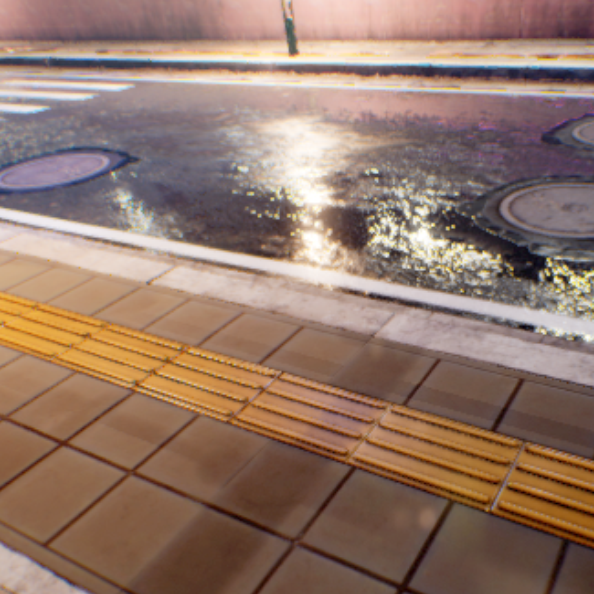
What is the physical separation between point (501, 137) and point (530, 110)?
1.16 m

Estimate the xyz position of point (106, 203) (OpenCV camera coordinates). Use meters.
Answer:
(-1.51, -0.72, 5.34)

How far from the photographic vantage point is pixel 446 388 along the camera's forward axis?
6.97 ft

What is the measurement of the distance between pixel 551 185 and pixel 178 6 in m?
10.8

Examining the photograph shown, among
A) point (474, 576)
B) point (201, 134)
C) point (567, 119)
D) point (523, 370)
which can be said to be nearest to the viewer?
point (474, 576)

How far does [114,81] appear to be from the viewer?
11.3m

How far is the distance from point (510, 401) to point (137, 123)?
7061 millimetres

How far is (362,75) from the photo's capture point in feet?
30.1

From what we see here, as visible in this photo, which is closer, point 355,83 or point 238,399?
point 238,399

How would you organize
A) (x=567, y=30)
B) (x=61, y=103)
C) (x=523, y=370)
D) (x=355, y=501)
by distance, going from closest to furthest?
1. (x=355, y=501)
2. (x=523, y=370)
3. (x=567, y=30)
4. (x=61, y=103)

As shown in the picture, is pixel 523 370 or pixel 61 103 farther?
pixel 61 103

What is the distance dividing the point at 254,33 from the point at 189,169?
744cm

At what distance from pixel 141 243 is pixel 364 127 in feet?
10.7

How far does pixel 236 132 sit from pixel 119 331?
467 cm

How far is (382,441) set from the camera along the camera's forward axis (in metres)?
1.91

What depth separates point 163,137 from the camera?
7232 millimetres

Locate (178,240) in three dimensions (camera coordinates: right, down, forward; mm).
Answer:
(-793, -363, 4413)

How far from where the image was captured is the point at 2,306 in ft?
10.8

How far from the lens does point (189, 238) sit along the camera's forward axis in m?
4.42

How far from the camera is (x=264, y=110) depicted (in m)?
8.00

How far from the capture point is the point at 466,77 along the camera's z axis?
820cm

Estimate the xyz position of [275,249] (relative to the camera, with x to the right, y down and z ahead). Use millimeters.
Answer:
(-115, -291, 4052)

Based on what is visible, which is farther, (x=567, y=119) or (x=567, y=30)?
(x=567, y=30)
